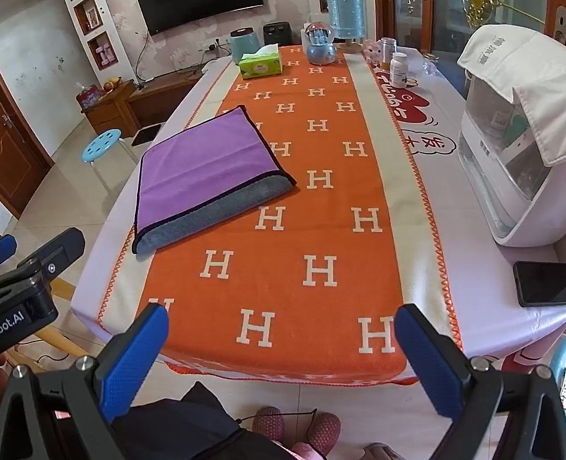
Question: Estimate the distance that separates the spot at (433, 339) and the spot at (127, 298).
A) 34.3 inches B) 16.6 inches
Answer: B

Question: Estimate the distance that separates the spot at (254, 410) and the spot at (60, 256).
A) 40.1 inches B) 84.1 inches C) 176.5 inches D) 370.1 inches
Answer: A

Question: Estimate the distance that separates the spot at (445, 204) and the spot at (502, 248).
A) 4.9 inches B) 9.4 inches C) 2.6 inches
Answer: A

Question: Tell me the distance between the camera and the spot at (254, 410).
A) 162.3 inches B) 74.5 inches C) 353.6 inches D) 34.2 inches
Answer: D

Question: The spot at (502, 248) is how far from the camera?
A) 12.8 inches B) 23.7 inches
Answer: A

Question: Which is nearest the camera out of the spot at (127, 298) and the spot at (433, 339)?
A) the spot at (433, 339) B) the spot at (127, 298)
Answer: A

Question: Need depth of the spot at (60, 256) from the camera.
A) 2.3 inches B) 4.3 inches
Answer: B

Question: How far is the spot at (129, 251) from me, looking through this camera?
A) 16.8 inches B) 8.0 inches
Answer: A

